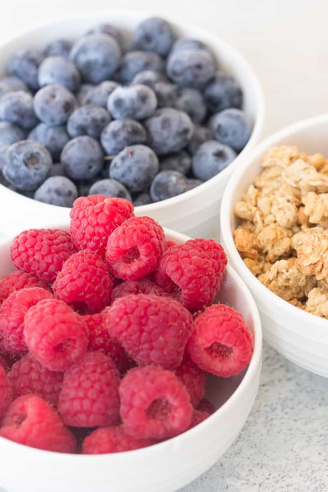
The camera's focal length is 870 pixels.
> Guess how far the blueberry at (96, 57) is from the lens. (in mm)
339 mm
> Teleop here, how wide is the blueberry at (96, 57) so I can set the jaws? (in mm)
19 mm
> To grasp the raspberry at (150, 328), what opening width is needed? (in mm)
19 mm
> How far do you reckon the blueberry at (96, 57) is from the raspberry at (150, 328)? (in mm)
148 mm
